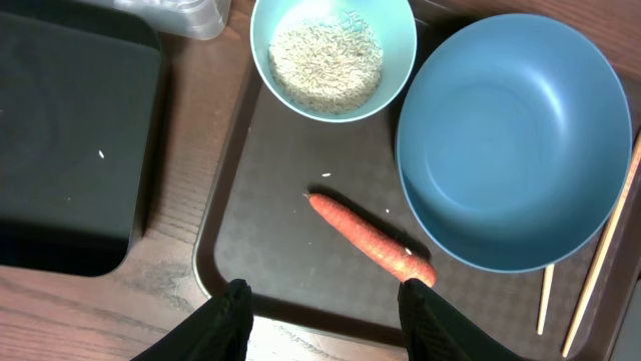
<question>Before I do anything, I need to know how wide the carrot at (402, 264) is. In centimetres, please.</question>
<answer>2.1 centimetres</answer>
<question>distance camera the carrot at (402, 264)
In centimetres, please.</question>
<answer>26.8 centimetres</answer>
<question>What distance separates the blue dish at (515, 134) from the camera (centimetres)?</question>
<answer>29.9 centimetres</answer>
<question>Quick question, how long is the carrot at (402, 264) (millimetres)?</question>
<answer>125 millimetres</answer>
